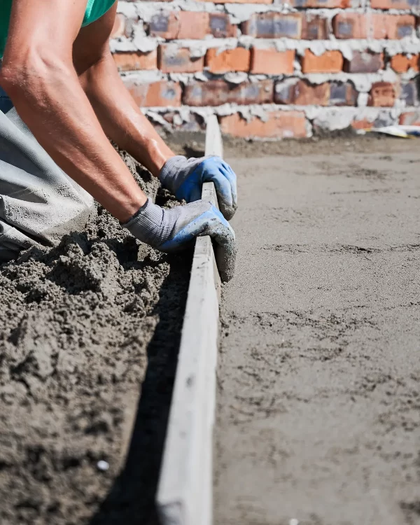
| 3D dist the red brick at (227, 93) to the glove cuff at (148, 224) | 1.06 meters |
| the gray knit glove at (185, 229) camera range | 1.42 meters |
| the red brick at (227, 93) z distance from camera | 2.38 meters |
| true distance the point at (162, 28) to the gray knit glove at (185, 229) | 1.04 meters |
